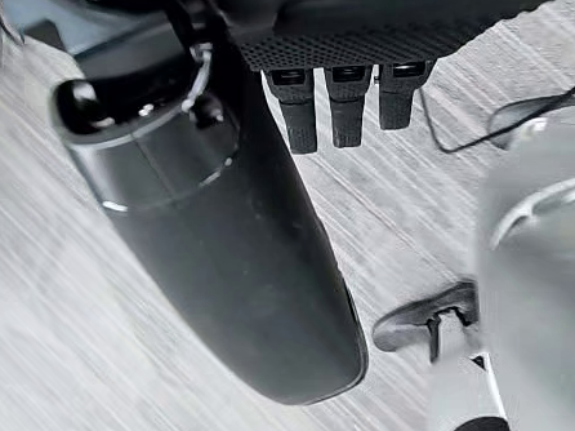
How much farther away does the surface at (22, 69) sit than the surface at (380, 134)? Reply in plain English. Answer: Behind the surface at (380, 134), at a greater camera distance, sits the surface at (22, 69), by 0.292 metres.
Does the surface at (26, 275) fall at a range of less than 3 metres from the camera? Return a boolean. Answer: True
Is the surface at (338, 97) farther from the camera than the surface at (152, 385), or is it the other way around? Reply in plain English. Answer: Measured from the camera, the farther of the surface at (338, 97) and the surface at (152, 385) is the surface at (152, 385).
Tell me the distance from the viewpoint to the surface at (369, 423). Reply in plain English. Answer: The distance between the lens and the surface at (369, 423) is 0.771 metres.
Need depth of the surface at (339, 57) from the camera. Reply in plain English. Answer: From the viewpoint of this photo, the surface at (339, 57) is 0.074 metres away.
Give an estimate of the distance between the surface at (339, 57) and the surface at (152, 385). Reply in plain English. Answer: The real-world distance between the surface at (339, 57) and the surface at (152, 385) is approximately 1.138 metres.
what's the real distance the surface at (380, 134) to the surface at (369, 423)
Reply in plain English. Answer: As the crow flies, the surface at (380, 134) to the surface at (369, 423) is 0.562 metres.
